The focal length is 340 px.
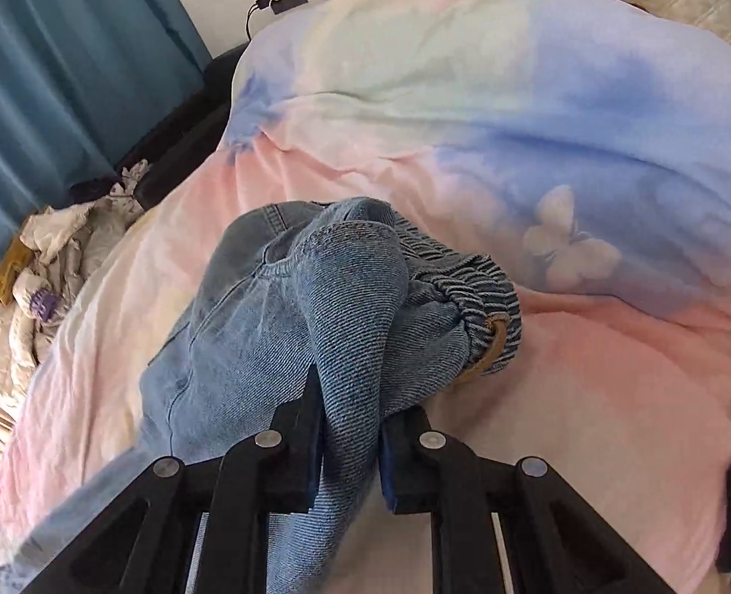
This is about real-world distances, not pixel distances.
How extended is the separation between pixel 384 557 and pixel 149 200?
0.905 metres

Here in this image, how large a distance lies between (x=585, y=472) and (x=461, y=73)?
312 mm

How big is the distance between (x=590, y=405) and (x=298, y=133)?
0.466m

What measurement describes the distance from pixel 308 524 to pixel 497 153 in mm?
275

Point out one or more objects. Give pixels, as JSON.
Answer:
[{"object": "gathered elastic waistband", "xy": [471, 279]}, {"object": "crumpled cream clothing", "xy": [46, 268]}, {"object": "teal curtain", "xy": [25, 80]}, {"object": "jeans", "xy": [283, 313]}]

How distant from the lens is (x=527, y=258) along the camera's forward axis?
22.6 centimetres

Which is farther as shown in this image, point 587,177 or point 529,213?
point 529,213

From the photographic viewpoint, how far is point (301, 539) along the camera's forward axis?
0.081m

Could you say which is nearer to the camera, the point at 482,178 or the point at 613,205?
the point at 613,205

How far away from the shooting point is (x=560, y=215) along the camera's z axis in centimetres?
20.1

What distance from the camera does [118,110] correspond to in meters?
0.985

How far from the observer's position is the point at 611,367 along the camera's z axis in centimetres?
17.2

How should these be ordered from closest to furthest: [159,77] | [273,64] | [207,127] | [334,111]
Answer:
[334,111] → [273,64] → [207,127] → [159,77]

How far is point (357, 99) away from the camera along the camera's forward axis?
359mm

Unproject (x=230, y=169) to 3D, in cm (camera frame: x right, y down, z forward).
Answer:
(-21.8, -20.8, 49.1)

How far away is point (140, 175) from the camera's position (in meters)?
1.062

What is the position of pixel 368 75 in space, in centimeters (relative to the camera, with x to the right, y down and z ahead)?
(0.6, -25.0, 32.5)

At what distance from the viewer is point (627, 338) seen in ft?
0.572
